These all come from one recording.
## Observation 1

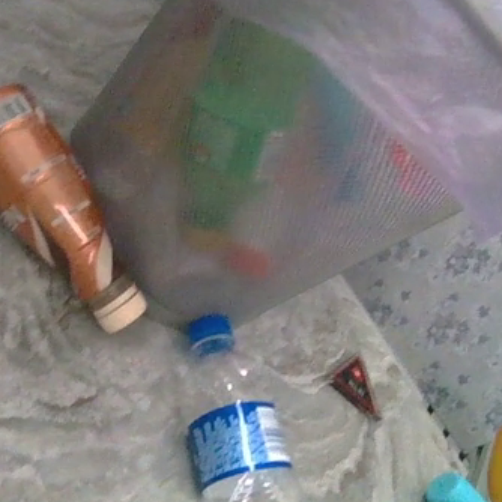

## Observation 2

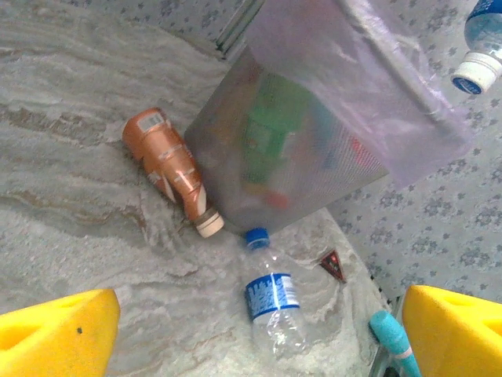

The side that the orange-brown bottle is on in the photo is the left.
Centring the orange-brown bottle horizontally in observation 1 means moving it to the right.
